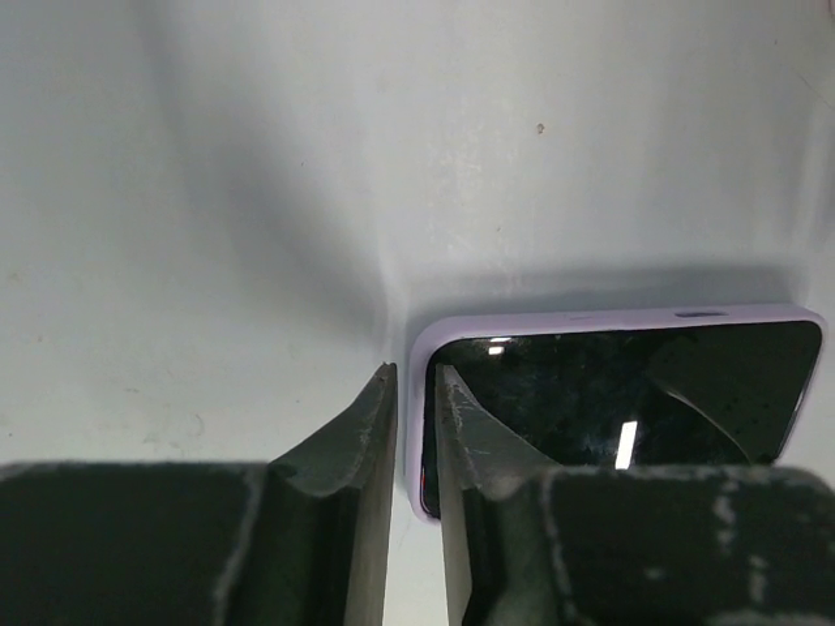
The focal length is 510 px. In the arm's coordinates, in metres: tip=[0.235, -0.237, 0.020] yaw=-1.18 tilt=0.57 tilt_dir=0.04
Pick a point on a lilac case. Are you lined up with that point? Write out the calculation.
Lilac case: pixel (471, 326)
Spot straight below the gripper: (411, 369)
Gap right in the image ≈ 0.018 m
Gap up in the image ≈ 0.013 m
Image right, in the arm's axes = (cos(yaw), sin(yaw)) = (cos(-1.18), sin(-1.18)) = (0.381, -0.925)
Image up, in the arm's axes = (-sin(yaw), cos(yaw)) = (0.925, 0.381)
Move = gap right × image right + gap up × image up = 0.018 × (0.381, -0.925) + 0.013 × (0.925, 0.381) = (0.019, -0.012) m
Target = tip + move = (0.235, -0.237) + (0.019, -0.012) = (0.254, -0.249) m
Distance to move = √(0.019² + (-0.012)²) = 0.022 m
Lined up (within 0.02 m)? 0.022 ≥ 0.02, so no
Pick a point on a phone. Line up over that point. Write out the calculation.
Phone: pixel (619, 390)
Spot straight below the gripper: (411, 369)
Gap right in the image ≈ 0.069 m
Gap up in the image ≈ -0.013 m
Image right, in the arm's axes = (cos(yaw), sin(yaw)) = (cos(-1.18), sin(-1.18)) = (0.381, -0.925)
Image up, in the arm's axes = (-sin(yaw), cos(yaw)) = (0.925, 0.381)
Move = gap right × image right + gap up × image up = 0.069 × (0.381, -0.925) + (-0.013) × (0.925, 0.381) = (0.014, -0.069) m
Target = tip + move = (0.235, -0.237) + (0.014, -0.069) = (0.249, -0.306) m
Distance to move = √(0.014² + (-0.069)²) = 0.070 m
Lined up already (within 0.02 m)? 0.070 ≥ 0.02, so no
